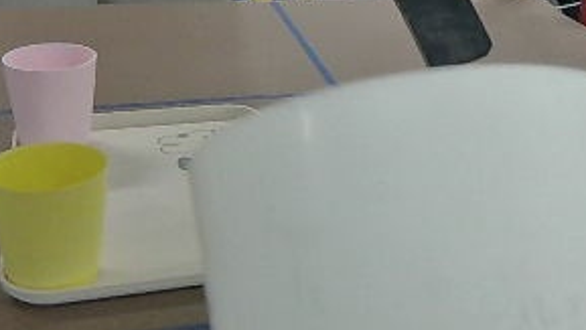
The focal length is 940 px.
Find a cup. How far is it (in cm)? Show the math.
Location: (45, 191)
Edge pixels: (44, 144), (44, 288)
Size in pixels = 288 - 144 = 144 px
Real size ~ 9.6 cm
Distance from the camera = focal length * real size / size in pixels = 940 * 9.6 / 144 = 62.7 cm
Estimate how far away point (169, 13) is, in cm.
128.1
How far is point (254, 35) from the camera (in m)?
1.196
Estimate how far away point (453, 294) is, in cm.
11.3
